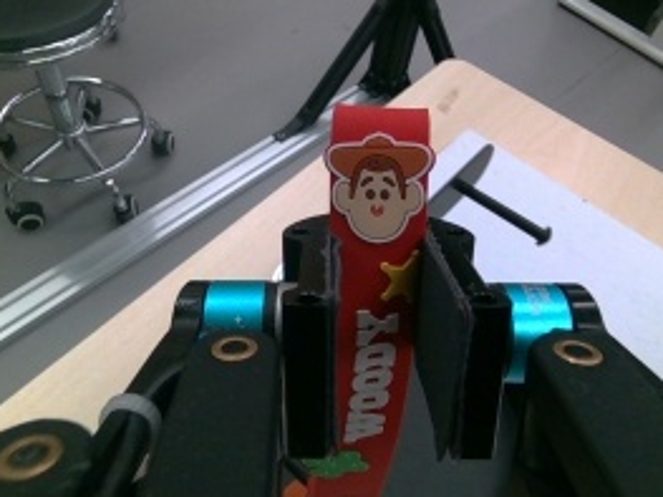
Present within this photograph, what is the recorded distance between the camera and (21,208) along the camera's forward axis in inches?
44.29

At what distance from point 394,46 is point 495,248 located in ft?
3.501

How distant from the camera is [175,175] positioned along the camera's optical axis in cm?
130.3

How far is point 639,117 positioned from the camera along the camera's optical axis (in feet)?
5.653

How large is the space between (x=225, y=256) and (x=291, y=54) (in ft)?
4.385

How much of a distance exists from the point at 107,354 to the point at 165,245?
84.7 centimetres

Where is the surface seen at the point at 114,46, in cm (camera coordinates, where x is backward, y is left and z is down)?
(-154.9, 62.9, -58.6)

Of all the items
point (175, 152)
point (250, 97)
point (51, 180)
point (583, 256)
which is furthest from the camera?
point (250, 97)

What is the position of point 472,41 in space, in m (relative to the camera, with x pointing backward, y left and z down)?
(-1.849, -0.480, -0.704)

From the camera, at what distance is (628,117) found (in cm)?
171.6

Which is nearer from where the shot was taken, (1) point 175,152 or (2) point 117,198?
(2) point 117,198

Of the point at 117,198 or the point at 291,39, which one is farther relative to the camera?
the point at 291,39

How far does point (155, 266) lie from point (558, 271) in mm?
908

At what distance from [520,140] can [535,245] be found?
0.501 ft

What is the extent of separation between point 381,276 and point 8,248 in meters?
1.231

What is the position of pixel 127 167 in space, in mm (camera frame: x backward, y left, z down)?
(-1294, 491, -194)

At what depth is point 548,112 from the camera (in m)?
0.608

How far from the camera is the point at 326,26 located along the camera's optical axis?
174.6 cm

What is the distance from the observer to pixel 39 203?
1.146 meters

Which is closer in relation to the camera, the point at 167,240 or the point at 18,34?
the point at 18,34

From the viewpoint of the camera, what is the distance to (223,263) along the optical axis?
0.438 m

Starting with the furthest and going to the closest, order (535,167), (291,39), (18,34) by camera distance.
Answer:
(291,39) → (18,34) → (535,167)

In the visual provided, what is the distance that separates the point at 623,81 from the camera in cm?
183.1
